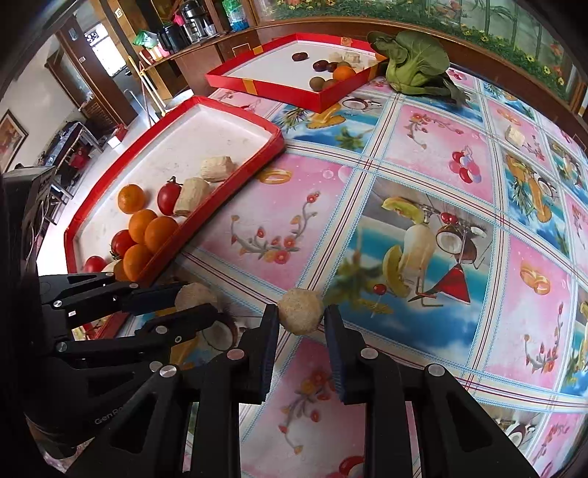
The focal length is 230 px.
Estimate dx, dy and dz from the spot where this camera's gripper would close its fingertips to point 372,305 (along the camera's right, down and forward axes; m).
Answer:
(0.050, 0.001, 0.022)

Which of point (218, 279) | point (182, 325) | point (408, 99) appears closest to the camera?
point (182, 325)

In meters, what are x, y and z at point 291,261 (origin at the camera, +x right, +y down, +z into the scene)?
(-0.007, 0.006, 0.175)

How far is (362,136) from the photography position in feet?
0.702

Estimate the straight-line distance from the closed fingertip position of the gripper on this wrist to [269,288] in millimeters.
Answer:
48

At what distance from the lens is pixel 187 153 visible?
0.242 m

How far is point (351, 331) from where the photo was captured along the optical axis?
9.5 centimetres

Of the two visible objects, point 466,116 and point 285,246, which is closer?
point 285,246

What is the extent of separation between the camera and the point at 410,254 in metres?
0.159

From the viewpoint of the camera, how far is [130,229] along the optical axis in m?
0.179

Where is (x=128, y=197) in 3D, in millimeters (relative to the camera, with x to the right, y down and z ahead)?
(-193, -63, 196)

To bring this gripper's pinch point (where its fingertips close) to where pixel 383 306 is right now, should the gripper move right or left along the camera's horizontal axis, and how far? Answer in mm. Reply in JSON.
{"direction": "right", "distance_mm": 58}

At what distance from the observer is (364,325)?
5.81 inches

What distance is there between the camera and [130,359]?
3.09 inches

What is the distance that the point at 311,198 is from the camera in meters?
0.194

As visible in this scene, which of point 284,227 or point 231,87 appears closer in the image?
point 284,227

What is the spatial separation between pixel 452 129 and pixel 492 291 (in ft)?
0.656

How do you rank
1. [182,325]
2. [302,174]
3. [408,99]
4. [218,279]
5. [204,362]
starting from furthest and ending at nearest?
[408,99] → [302,174] → [218,279] → [204,362] → [182,325]

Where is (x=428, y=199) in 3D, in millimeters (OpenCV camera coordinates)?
(113, -48, 173)

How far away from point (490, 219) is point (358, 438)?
8.44 inches

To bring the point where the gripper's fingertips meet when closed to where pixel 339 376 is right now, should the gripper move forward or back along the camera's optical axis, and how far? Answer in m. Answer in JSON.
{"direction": "back", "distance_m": 0.054}

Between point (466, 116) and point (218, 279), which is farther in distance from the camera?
point (466, 116)

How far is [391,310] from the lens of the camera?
0.484 feet

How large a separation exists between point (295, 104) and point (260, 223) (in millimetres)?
181

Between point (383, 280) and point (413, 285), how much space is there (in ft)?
0.078

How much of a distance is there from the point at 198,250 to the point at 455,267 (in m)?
0.222

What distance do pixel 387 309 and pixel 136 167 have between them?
1.192 feet
